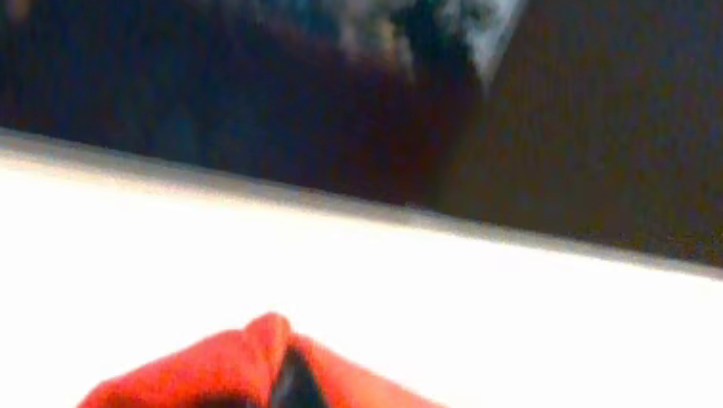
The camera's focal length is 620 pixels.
**Question:** Looking at this photo, what's the depth of pixel (90, 303) (meters)?
**Answer:** 0.431

**Question:** Give the depth of pixel (213, 165) relative to the camera. Use meters.
**Answer:** 0.457

**Question:** depth check: pixel (343, 194) beyond pixel (69, 123)?
**Answer:** yes

**Question:** Depth check: is pixel (64, 123) in front of pixel (599, 35) from the camera's point of view?
**Answer:** yes

